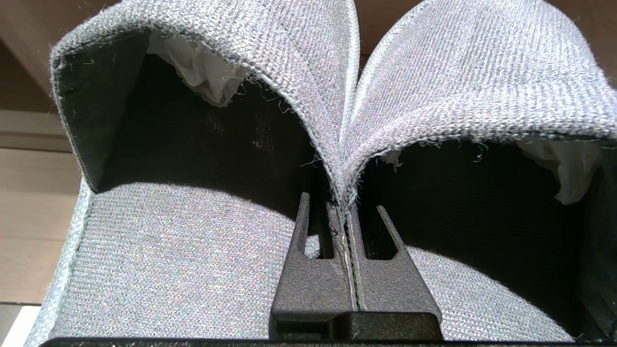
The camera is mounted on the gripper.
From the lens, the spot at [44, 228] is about 29 in away.
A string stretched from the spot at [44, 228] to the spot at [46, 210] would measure 2 in.
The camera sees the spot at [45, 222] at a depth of 29 in.
